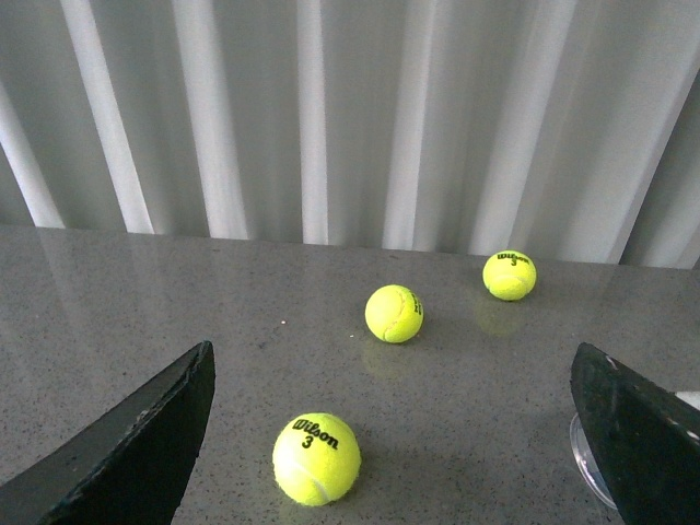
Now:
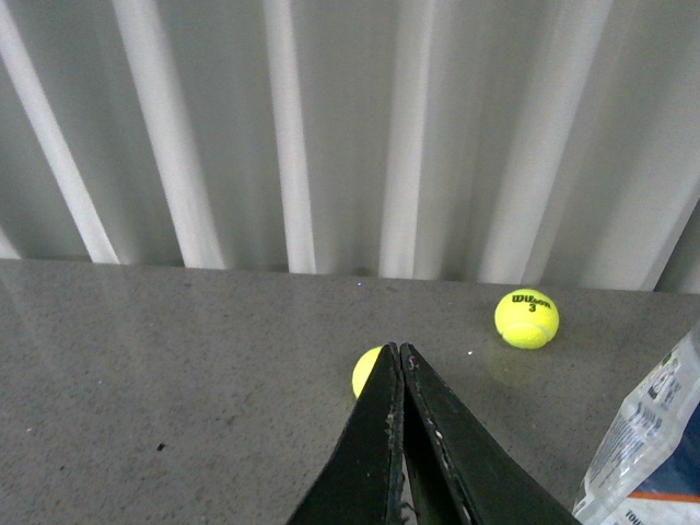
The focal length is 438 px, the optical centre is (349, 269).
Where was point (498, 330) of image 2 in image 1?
[485, 285]
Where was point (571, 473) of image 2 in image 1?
[545, 384]
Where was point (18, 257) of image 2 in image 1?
[63, 226]
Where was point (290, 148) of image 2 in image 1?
[312, 130]
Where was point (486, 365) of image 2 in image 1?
[475, 312]
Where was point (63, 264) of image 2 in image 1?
[103, 233]
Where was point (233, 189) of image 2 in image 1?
[259, 167]
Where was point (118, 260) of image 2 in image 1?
[153, 231]
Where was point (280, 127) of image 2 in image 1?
[304, 112]
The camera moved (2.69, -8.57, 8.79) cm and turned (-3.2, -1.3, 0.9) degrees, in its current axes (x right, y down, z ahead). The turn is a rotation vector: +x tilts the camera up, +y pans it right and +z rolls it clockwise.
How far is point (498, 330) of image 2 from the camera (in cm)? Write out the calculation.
Same point in image 1: (485, 285)
Lens distortion: small
Without the rotation = (485, 285) rotated by (3.2, 1.3, -0.9) degrees = (496, 258)
Shift in y = 258 - 330 = -72 px
Pixels from centre = 258 - 269 = -11 px
Depth = (focal length * move down - pixels from centre * move ahead) / shift = (438 * (-8.57) - (-11) * 8.79) / (-72) = (-3753.66 - (-96.69)) / (-72) = -3656.97 / (-72) = 50.8 cm
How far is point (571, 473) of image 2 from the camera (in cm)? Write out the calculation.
Same point in image 1: (545, 384)
Lens distortion: small
Without the rotation = (545, 384) rotated by (3.2, 1.3, -0.9) degrees = (556, 356)
Shift in y = 356 - 473 = -117 px
Pixels from centre = 356 - 269 = 87 px
Depth = (focal length * move down - pixels from centre * move ahead) / shift = (438 * (-8.57) - 87 * 8.79) / (-117) = (-3753.66 - 764.73) / (-117) = -4518.39 / (-117) = 38.6 cm
